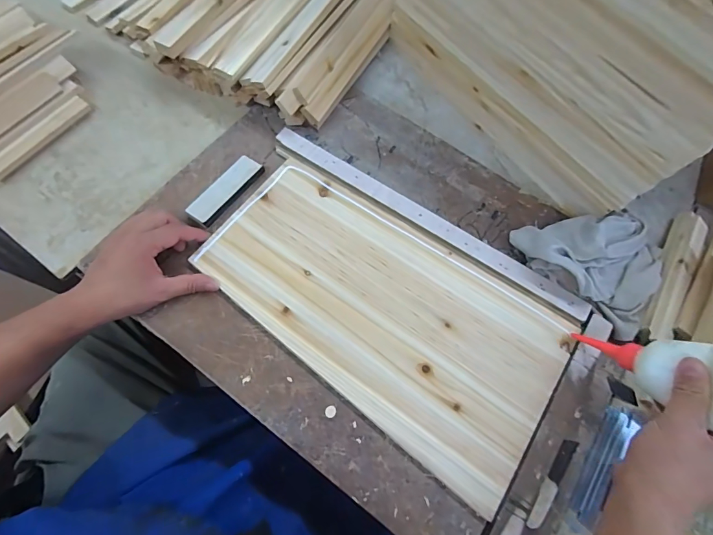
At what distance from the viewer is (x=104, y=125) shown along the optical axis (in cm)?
52.3

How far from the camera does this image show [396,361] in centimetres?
43.8

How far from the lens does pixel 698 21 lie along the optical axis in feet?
1.092

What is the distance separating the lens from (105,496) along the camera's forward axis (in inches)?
16.16

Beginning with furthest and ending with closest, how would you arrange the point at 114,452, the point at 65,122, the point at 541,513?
the point at 65,122, the point at 114,452, the point at 541,513

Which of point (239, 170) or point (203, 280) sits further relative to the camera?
point (239, 170)

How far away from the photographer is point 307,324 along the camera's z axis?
43.9 centimetres

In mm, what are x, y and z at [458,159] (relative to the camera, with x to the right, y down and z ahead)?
(146, -157, 559)

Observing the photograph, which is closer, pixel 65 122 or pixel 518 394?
pixel 518 394

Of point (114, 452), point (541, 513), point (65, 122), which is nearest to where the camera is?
point (541, 513)

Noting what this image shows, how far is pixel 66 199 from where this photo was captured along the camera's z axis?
47.9 cm

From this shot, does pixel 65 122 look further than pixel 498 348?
Yes

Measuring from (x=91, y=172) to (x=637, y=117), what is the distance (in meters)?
0.658

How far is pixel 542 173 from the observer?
1.794ft

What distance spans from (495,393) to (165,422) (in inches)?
16.56

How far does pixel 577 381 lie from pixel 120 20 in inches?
31.35

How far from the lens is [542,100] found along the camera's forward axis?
0.485 m

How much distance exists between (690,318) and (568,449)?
0.218 meters

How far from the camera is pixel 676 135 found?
403mm

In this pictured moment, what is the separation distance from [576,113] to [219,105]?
0.479m

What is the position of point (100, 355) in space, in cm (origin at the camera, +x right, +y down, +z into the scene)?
(-37.0, 12.6, 53.2)

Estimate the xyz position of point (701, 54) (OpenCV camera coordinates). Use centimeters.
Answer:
(29.8, -18.5, 34.7)

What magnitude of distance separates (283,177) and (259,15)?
25.7 cm
